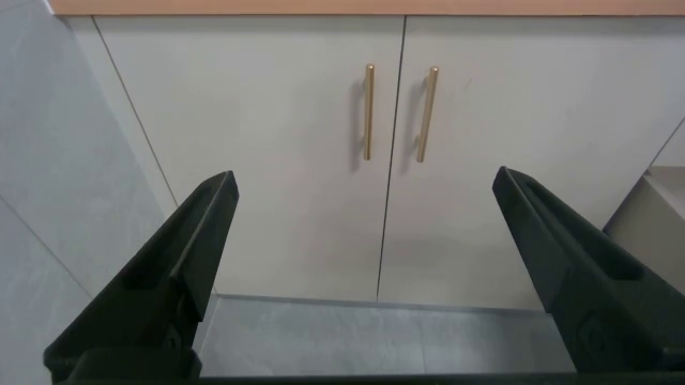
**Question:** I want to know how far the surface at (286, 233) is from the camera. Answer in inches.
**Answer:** 26 inches

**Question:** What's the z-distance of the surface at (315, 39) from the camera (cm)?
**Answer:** 41 centimeters

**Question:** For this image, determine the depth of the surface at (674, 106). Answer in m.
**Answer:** 0.44 meters

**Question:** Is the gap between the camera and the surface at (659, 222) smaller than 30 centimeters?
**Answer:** no

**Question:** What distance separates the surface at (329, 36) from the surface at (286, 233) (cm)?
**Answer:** 38 centimeters

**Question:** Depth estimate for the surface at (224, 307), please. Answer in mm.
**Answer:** 943 millimeters

